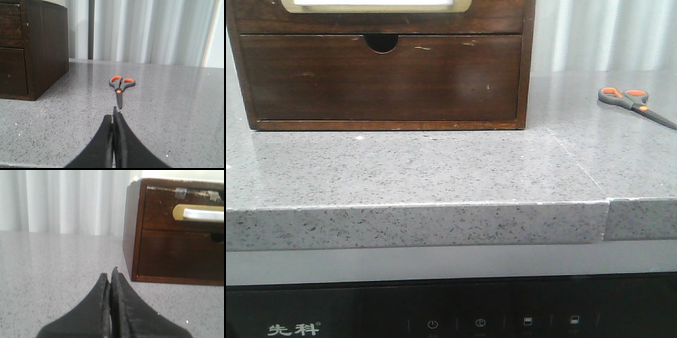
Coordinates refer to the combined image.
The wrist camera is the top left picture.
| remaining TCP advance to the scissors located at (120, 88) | 32.3 cm |
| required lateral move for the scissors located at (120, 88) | Right |
